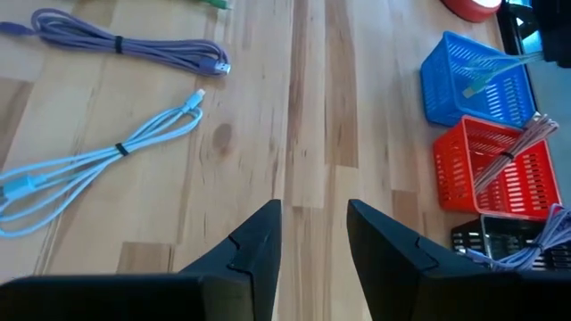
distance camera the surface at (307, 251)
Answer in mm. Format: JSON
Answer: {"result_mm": 281}
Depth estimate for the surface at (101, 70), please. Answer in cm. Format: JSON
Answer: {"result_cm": 25.7}
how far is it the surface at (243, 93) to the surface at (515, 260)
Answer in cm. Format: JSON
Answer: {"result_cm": 33.2}
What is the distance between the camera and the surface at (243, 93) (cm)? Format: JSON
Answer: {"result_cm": 30.3}
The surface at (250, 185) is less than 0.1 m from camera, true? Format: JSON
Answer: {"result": false}
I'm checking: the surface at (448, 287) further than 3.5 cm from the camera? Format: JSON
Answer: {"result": true}
